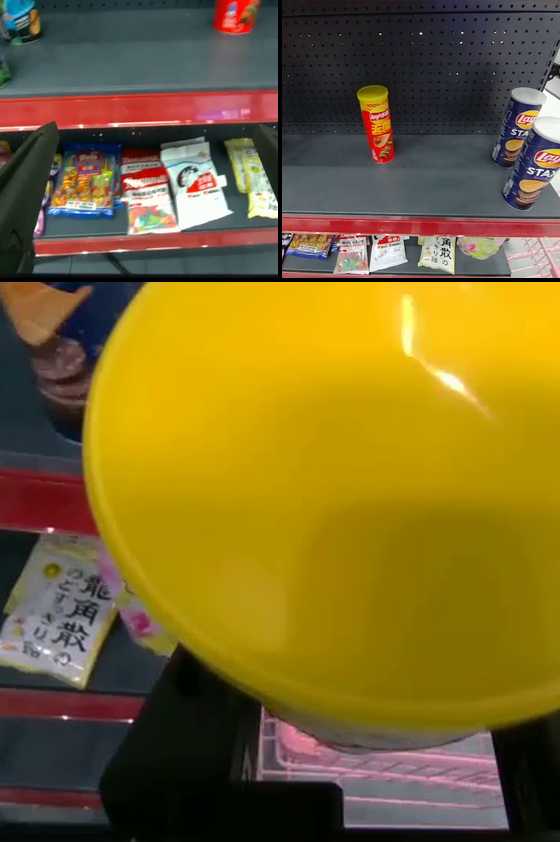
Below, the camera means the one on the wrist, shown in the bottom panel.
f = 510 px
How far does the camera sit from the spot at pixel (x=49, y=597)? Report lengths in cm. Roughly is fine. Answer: Its depth is about 70 centimeters.
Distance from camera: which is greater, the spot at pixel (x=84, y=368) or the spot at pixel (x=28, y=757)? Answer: the spot at pixel (x=28, y=757)
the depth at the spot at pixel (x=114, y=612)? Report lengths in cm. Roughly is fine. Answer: Close to 70 centimeters.
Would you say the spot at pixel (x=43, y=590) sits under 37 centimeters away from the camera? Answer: no
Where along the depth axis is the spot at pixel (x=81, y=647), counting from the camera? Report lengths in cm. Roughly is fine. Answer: It's about 67 centimeters away.
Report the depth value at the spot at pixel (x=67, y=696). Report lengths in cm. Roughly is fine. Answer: I'd say 67 centimeters.
